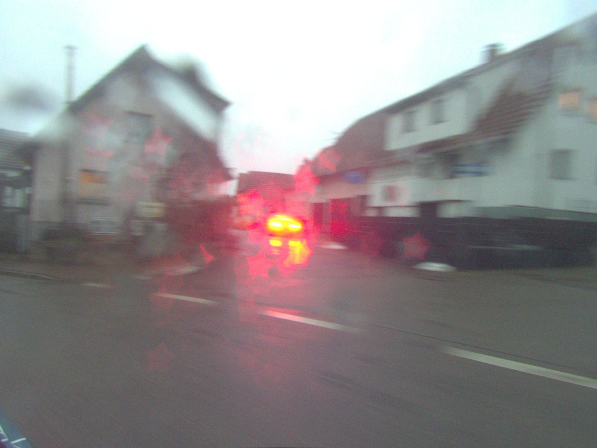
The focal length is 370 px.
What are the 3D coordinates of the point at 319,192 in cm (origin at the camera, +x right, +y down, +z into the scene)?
(155, -220, 2725)

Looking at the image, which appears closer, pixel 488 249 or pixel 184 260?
pixel 488 249

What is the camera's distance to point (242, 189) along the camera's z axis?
45871mm

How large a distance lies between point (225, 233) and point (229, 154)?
3.18 meters

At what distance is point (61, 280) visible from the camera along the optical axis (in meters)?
10.2

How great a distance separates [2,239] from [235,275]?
469 inches

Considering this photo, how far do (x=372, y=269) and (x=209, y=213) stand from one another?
6268 millimetres

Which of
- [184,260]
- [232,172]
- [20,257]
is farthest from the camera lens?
[20,257]

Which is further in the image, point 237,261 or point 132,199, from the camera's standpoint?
point 132,199

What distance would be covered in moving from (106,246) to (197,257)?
9.44 ft

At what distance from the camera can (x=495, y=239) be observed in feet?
35.1

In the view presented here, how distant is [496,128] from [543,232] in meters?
3.47

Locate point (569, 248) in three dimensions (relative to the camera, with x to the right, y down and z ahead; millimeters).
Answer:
(8041, 707, 11419)

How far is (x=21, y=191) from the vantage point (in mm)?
23611

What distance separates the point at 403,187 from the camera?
16.2 m

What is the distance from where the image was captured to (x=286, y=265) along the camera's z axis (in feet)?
37.3

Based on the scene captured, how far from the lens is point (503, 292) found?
784 centimetres

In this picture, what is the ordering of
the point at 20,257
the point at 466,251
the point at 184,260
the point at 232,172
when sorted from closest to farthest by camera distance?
the point at 466,251
the point at 184,260
the point at 232,172
the point at 20,257

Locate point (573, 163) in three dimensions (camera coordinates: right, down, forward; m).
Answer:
(10.10, -2.16, 14.12)

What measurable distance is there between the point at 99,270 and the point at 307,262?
6.55 m

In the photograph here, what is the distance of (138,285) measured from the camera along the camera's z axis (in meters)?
11.9

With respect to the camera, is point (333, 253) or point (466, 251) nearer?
point (466, 251)

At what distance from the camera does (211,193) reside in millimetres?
18046
